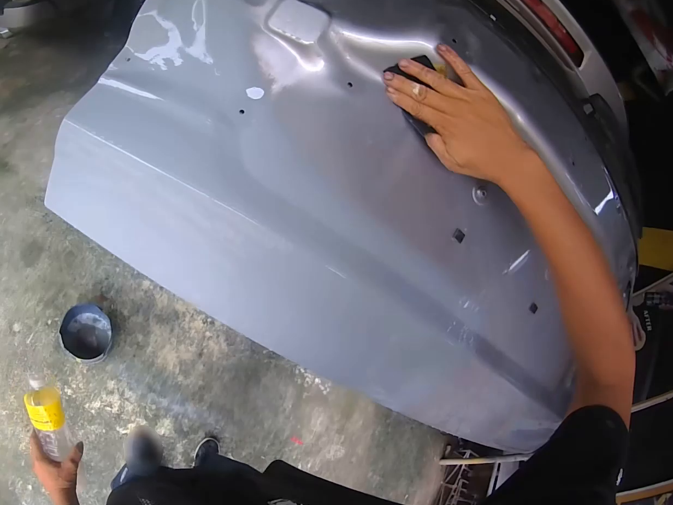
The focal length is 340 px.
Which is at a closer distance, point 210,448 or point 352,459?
point 210,448

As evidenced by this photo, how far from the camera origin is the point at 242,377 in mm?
1463

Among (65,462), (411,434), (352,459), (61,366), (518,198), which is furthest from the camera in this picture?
(411,434)

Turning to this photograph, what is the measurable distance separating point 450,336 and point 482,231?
152 millimetres

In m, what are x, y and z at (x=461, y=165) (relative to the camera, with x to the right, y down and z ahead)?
(0.142, -0.097, 0.352)

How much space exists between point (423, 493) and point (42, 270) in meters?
2.576

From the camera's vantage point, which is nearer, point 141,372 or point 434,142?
point 434,142

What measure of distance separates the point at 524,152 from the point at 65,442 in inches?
30.88

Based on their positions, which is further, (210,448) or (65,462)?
(210,448)

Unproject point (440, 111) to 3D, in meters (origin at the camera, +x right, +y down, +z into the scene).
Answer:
(0.122, -0.158, 0.343)

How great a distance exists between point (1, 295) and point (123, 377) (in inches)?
28.66

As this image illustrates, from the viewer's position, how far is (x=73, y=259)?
4.042ft

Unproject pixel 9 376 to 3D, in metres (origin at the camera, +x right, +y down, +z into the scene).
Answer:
(-1.342, 0.485, 0.832)

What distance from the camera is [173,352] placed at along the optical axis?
1338 millimetres

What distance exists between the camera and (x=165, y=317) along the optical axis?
137.9cm

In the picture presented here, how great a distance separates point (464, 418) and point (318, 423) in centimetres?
126.0

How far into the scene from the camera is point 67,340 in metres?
0.956

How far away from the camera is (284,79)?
0.366 metres

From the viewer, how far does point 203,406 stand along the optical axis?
1.299 meters

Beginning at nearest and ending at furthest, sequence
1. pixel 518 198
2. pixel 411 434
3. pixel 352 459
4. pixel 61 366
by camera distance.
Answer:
pixel 518 198 < pixel 61 366 < pixel 352 459 < pixel 411 434

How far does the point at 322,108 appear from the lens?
376mm

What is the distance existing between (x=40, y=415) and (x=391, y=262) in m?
0.611

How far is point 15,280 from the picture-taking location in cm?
100.6
